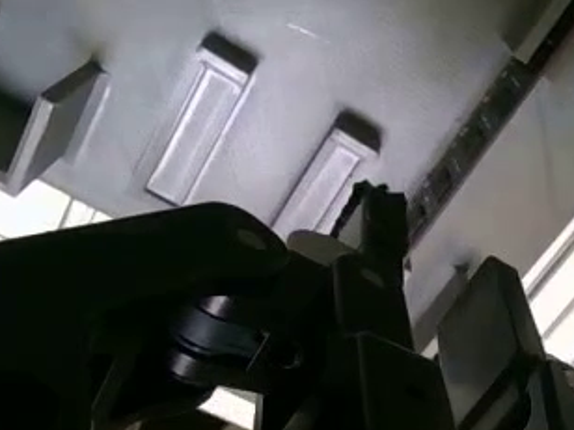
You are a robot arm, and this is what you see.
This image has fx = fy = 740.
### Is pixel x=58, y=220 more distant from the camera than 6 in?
yes

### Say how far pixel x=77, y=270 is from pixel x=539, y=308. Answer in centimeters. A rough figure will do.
23 cm

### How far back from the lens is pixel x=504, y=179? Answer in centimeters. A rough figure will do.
25 cm

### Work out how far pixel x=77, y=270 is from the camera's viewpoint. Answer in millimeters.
88 mm

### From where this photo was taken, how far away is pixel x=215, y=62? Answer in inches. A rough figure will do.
9 in

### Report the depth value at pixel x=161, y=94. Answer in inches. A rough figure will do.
10 in

